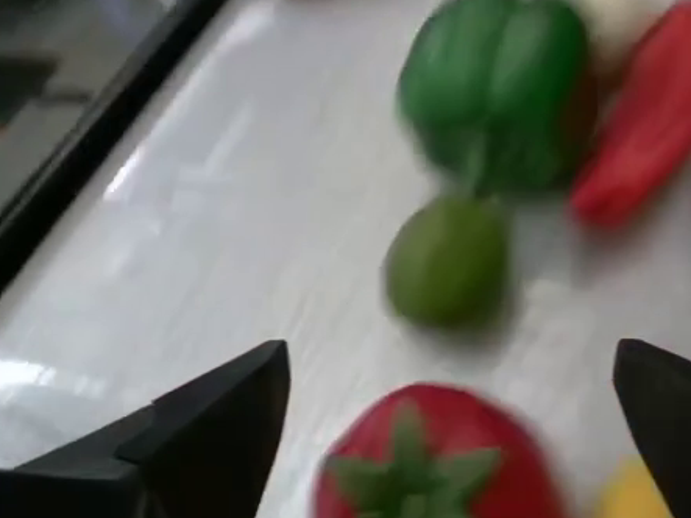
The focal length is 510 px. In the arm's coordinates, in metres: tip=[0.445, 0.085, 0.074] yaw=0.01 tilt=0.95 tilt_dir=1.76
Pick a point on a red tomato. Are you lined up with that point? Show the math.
Red tomato: at (425, 479)
Where the gripper would land if it went straight down: (469, 404)
Error right in the image ≈ -0.011 m
Error up in the image ≈ -0.019 m
Image right, in the arm's axes = (cos(yaw), sin(yaw)) = (cos(0.01), sin(0.01)) = (1.000, 0.010)
Image up, in the arm's axes = (-sin(yaw), cos(yaw)) = (-0.010, 1.000)
Move = error right × image right + error up × image up = -0.011 × (1.000, 0.010) + (-0.019) × (-0.010, 1.000) = (-0.011, -0.019) m
Target = tip + move = (0.445, 0.085) + (-0.011, -0.019) = (0.434, 0.066) m
Distance to move = √((-0.011)² + (-0.019)²) = 0.022 m
Lined up (within 0.02 m)? 0.022 ≥ 0.02, so no
